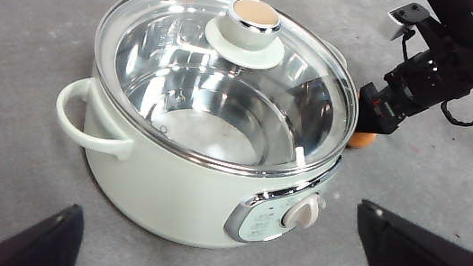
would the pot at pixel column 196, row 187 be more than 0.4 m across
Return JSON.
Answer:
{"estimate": false}
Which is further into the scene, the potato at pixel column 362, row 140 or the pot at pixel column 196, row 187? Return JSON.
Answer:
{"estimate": "potato"}
